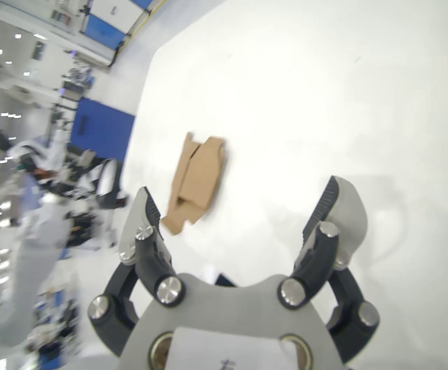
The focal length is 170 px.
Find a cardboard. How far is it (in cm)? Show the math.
Location: (198, 171)
Opposite edges: (180, 231), (207, 139)
Size in the image = √((207 - 180)² + (231 - 139)²) = 96 px
Real size ≈ 20.8 cm
Distance = focal length · real size / size in the image = 170 · 20.8 / 96 = 36.8 cm
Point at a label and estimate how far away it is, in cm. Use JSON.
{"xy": [198, 350], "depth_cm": 4.5}
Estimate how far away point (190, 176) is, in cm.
36.1
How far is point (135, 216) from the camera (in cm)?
9.5
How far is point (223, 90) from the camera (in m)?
0.359
